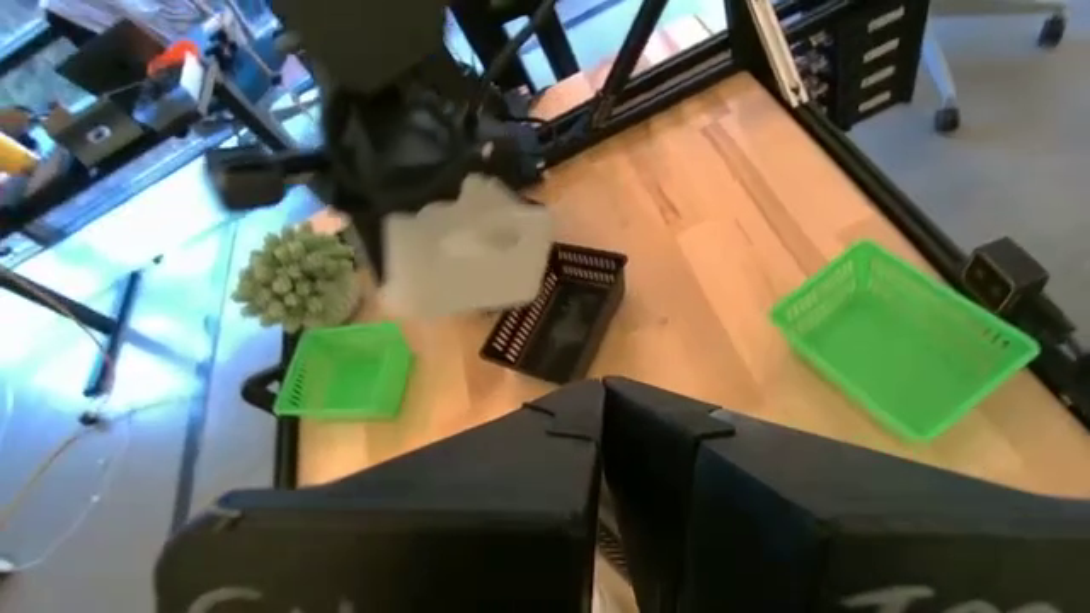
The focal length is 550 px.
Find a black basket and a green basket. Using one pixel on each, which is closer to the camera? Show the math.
Black basket: pixel (547, 334), depth ≈ 64.5 cm
Green basket: pixel (913, 349), depth ≈ 48.6 cm
Depths: 48.6 < 64.5
Closer: green basket
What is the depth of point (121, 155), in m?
1.726
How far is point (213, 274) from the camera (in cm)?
241.3
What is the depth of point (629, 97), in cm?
80.5
